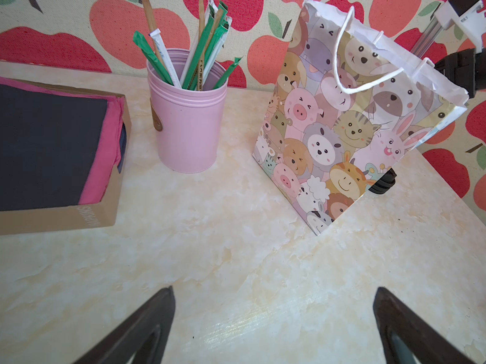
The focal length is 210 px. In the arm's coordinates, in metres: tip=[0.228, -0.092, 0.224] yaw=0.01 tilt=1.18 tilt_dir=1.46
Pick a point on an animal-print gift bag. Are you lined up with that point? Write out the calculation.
Animal-print gift bag: pixel (362, 100)
Where the gripper would land if it went straight down: (219, 341)
Error right in the image: about 0.115 m
Error up in the image: about 0.208 m
Image right, in the arm's axes = (cos(yaw), sin(yaw)) = (cos(0.01), sin(0.01)) = (1.000, 0.010)
Image up, in the arm's axes = (-sin(yaw), cos(yaw)) = (-0.010, 1.000)
Move = error right * image right + error up * image up = 0.115 * (1.000, 0.010) + 0.208 * (-0.010, 1.000) = (0.113, 0.209) m
Goal = tip + move = (0.228, -0.092) + (0.113, 0.209) = (0.341, 0.117) m
Length of the move = sqrt(0.113^2 + 0.209^2) = 0.238 m
Lined up (within 0.02 m)? 0.238 >= 0.02, so no
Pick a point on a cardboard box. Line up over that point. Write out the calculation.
Cardboard box: pixel (94, 216)
Where the gripper would land if it went straight down: (219, 341)
Error right in the image: about -0.177 m
Error up in the image: about 0.115 m
Image right, in the arm's axes = (cos(yaw), sin(yaw)) = (cos(0.01), sin(0.01)) = (1.000, 0.010)
Image up, in the arm's axes = (-sin(yaw), cos(yaw)) = (-0.010, 1.000)
Move = error right * image right + error up * image up = -0.177 * (1.000, 0.010) + 0.115 * (-0.010, 1.000) = (-0.178, 0.113) m
Goal = tip + move = (0.228, -0.092) + (-0.178, 0.113) = (0.050, 0.021) m
Length of the move = sqrt((-0.178)^2 + 0.113^2) = 0.211 m
Already lined up (within 0.02 m)? 0.211 >= 0.02, so no
